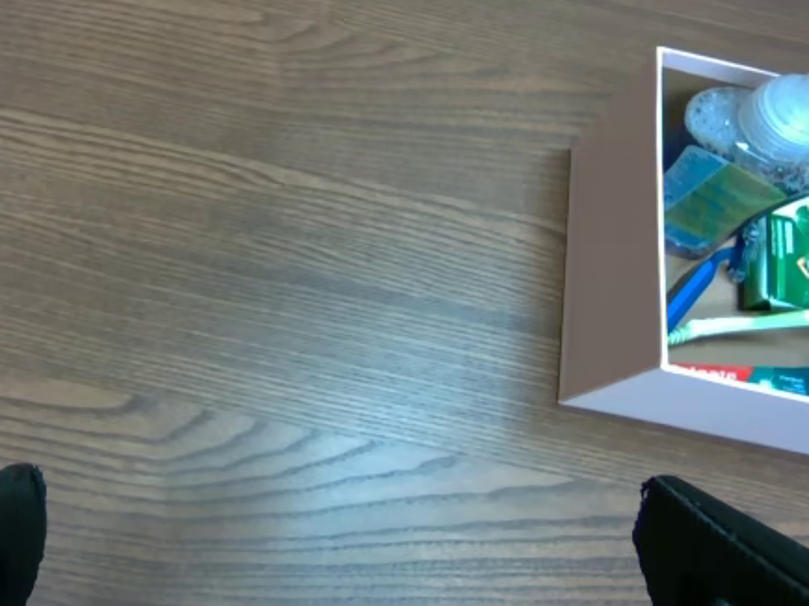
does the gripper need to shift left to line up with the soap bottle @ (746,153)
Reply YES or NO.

NO

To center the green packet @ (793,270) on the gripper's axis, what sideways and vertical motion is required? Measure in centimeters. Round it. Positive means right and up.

[28, -9]

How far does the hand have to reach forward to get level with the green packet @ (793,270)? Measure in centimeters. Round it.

27

